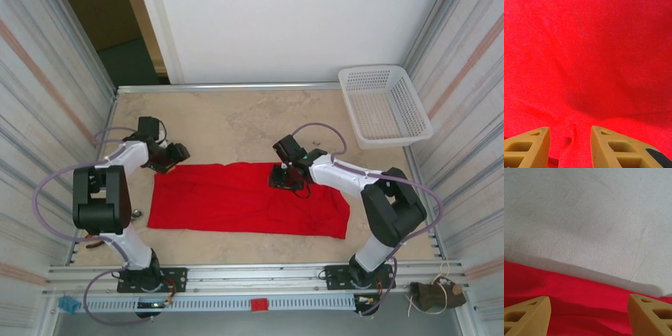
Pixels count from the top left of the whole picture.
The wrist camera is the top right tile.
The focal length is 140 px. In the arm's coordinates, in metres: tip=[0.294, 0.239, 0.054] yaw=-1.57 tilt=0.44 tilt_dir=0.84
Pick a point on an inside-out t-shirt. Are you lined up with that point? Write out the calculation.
Inside-out t-shirt: pixel (574, 63)
Going straight down, the gripper lands at: (584, 112)
Gap right in the picture ~ -0.010 m
Gap up in the picture ~ 0.046 m
Picture right, in the arm's axes = (cos(yaw), sin(yaw)) = (cos(-1.57), sin(-1.57)) = (0.001, -1.000)
Picture up, in the arm's axes = (-sin(yaw), cos(yaw)) = (1.000, 0.001)
Move = gap right * picture right + gap up * picture up = -0.010 * (0.001, -1.000) + 0.046 * (1.000, 0.001) = (0.046, 0.010) m
Target = tip + move = (0.294, 0.239) + (0.046, 0.010) = (0.340, 0.249) m
Length of the move = sqrt(0.046**2 + 0.010**2) = 0.047 m
Lined up (within 0.02 m)? 0.047 >= 0.02, so no
